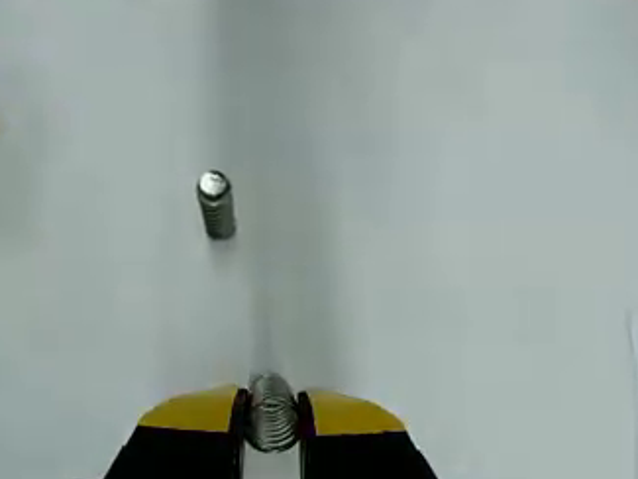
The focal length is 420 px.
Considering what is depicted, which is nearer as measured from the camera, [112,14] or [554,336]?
[554,336]

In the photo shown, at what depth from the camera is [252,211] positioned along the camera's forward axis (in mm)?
231

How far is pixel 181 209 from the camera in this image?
22.4 cm

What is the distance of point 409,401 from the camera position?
0.213m

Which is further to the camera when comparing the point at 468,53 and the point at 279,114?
the point at 468,53

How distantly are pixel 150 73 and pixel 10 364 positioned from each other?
20.8cm

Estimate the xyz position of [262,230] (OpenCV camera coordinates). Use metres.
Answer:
(-0.031, -0.005, 0.229)

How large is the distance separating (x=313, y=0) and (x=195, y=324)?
0.854ft

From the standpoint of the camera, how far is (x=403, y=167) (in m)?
0.257

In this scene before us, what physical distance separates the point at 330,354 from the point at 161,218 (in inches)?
4.67

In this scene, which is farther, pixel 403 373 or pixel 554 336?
pixel 554 336

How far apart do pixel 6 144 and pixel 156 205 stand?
123 millimetres

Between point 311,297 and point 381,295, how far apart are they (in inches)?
1.56

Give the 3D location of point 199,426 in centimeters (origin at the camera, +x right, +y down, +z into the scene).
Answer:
(-2.6, 4.3, 8.4)

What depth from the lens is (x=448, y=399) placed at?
0.710 ft

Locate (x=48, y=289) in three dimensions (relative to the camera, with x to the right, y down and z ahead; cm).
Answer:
(-14.9, 3.1, 19.6)

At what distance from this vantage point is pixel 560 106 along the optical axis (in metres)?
0.308

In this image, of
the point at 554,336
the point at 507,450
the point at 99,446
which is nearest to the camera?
the point at 99,446

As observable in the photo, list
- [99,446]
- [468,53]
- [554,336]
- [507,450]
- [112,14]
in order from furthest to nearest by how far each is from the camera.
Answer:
[468,53]
[112,14]
[554,336]
[507,450]
[99,446]

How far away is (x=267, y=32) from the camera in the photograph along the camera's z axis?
0.277 metres

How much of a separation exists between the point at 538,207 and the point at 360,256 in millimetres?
142

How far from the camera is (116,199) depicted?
21.9 centimetres

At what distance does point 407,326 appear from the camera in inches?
8.89
